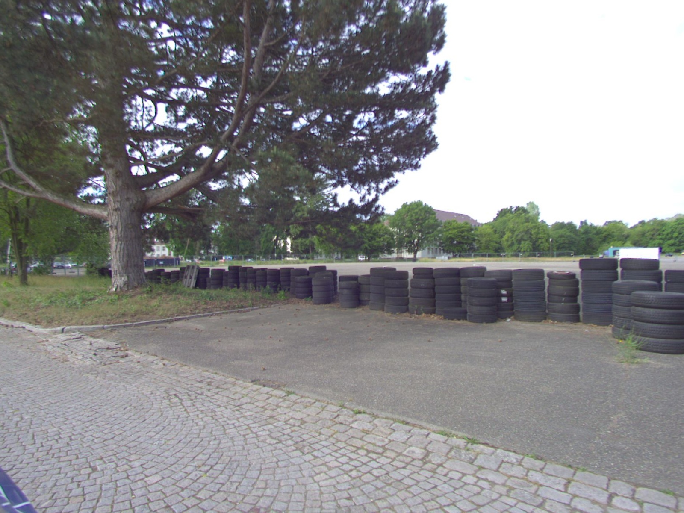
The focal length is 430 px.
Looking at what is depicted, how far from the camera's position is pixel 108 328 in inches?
357

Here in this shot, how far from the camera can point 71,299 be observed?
13001 mm

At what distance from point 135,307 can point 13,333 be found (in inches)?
97.7

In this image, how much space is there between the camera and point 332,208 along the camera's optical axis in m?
16.7

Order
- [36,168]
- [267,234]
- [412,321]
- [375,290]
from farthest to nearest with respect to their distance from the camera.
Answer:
[36,168] → [267,234] → [375,290] → [412,321]

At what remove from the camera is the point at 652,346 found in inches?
235

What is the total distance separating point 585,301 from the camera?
28.6ft

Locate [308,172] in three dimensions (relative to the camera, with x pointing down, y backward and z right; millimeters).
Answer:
(-1675, -8702, -701)

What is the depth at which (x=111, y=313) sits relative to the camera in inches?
392

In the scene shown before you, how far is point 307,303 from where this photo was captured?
14.0 metres

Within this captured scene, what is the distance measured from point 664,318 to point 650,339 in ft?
1.11

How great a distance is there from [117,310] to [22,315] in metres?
3.12

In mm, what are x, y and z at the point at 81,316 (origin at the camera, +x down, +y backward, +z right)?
(1374, -9841, -6153)

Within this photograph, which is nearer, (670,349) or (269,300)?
(670,349)

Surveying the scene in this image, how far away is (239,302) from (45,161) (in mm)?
12645

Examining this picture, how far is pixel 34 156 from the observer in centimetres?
1784

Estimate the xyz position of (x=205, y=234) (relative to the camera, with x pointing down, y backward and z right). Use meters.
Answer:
(-1.00, -19.81, -6.42)

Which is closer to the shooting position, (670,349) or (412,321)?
(670,349)

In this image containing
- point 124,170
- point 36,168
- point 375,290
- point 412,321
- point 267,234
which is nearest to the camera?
point 412,321

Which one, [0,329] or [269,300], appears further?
[269,300]

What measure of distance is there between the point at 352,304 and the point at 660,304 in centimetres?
748

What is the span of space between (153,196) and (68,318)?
4855 millimetres

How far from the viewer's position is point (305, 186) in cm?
874
